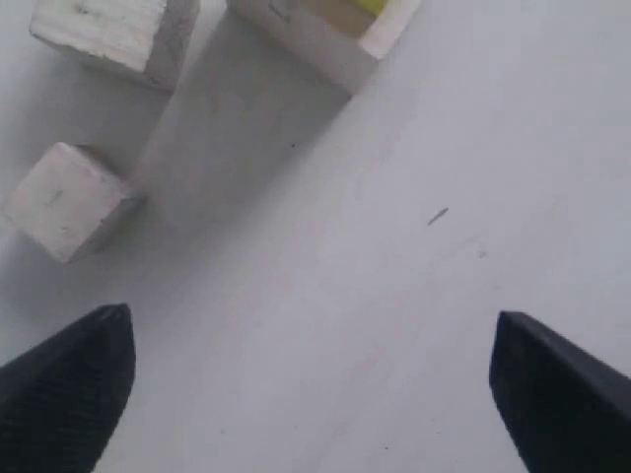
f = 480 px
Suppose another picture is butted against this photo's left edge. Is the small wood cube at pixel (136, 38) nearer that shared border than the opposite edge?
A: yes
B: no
A

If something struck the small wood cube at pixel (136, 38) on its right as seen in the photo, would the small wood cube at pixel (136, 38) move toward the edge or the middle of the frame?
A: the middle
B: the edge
B

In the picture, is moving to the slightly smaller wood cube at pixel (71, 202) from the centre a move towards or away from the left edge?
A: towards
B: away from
A

